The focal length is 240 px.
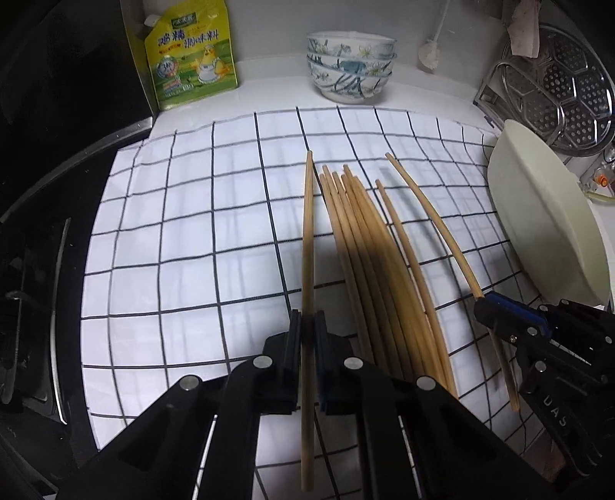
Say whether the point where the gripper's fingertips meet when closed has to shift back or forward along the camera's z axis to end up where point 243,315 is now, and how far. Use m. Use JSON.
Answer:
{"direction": "forward", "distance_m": 0.020}

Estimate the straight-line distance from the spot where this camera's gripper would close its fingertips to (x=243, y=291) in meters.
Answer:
0.052

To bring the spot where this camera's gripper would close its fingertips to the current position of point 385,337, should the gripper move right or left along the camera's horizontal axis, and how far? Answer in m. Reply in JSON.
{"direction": "right", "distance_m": 0.054}

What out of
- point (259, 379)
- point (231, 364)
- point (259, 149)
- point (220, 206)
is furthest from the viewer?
point (259, 149)

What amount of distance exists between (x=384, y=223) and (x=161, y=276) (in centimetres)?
18.2

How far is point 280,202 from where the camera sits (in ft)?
0.621

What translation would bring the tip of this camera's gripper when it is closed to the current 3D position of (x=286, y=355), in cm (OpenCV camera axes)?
(-0.8, 0.2, -4.6)

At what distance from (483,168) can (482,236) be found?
137 mm

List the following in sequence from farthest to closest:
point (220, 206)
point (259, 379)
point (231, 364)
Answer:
point (220, 206)
point (231, 364)
point (259, 379)

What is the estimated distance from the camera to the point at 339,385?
0.072 m

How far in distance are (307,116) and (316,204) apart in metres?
0.116

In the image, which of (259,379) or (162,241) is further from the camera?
(162,241)

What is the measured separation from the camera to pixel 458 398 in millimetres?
131

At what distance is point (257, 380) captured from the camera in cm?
7.1

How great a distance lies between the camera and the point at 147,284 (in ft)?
0.490

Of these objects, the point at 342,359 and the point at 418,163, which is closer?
the point at 342,359

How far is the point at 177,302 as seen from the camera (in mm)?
148

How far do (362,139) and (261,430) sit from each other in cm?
27.9

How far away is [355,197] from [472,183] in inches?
6.75

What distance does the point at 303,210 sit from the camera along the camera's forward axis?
188 millimetres

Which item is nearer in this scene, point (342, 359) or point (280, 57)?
point (342, 359)

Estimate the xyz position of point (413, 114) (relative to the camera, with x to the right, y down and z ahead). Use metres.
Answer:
(0.138, -0.187, 0.241)

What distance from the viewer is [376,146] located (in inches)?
9.01

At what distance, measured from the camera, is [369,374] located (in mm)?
73

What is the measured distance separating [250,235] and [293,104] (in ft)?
0.688

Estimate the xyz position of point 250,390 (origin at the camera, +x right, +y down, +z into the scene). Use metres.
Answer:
(-0.018, 0.042, 0.065)

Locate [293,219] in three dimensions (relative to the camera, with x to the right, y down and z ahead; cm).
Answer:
(-1.1, -3.1, 18.4)
